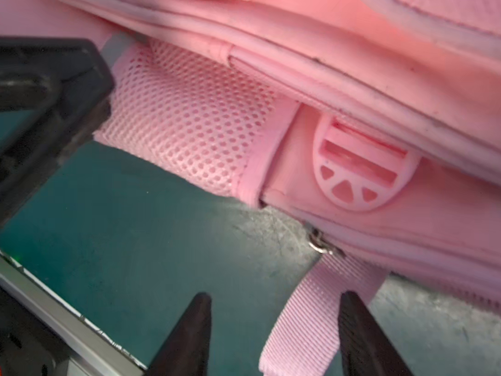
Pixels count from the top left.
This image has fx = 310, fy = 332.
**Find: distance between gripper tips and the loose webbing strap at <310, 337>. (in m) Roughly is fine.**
0.03 m

